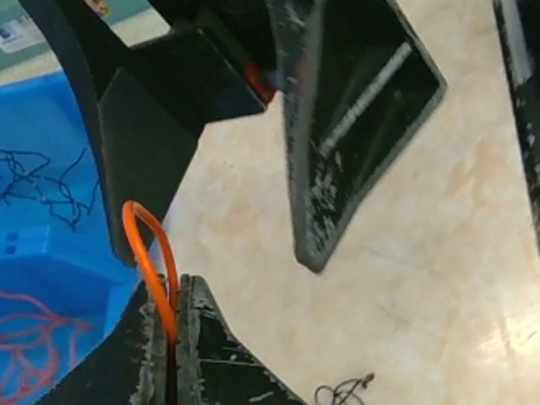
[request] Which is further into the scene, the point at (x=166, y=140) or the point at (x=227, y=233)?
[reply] The point at (x=227, y=233)
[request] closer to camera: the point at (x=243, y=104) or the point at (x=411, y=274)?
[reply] The point at (x=243, y=104)
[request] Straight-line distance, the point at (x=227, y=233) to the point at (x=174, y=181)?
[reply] 25.9 cm
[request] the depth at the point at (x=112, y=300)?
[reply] 50.1 cm
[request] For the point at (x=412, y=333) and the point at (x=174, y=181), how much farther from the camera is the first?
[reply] 17.6 cm
